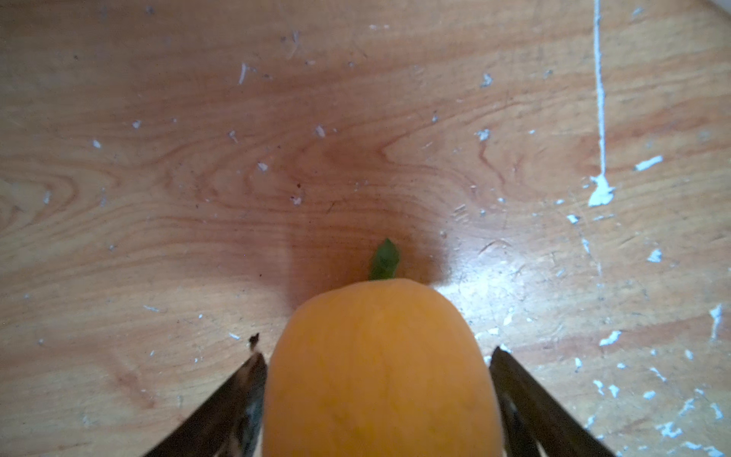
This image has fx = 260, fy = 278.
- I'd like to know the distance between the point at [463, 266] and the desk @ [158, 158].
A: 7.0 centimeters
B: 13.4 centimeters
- B
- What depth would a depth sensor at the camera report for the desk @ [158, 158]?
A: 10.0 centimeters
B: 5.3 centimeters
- A
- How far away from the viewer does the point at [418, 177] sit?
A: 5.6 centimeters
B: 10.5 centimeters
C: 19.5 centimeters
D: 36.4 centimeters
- B
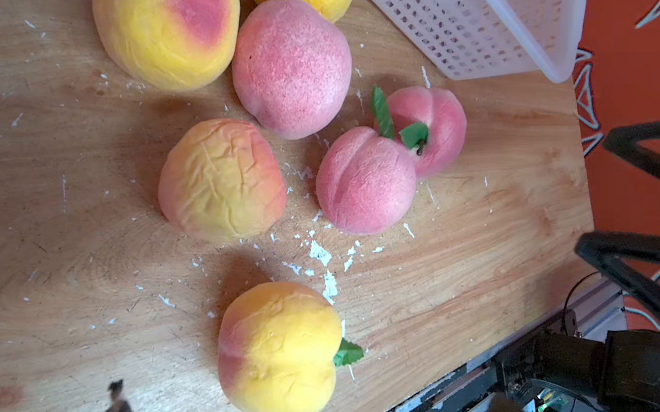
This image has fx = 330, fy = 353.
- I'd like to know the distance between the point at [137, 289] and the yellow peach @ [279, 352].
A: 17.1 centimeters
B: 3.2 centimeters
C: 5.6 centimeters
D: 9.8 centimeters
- D
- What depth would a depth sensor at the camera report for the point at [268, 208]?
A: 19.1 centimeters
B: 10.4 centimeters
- A
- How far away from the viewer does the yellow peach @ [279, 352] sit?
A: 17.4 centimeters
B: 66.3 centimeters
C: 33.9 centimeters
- A
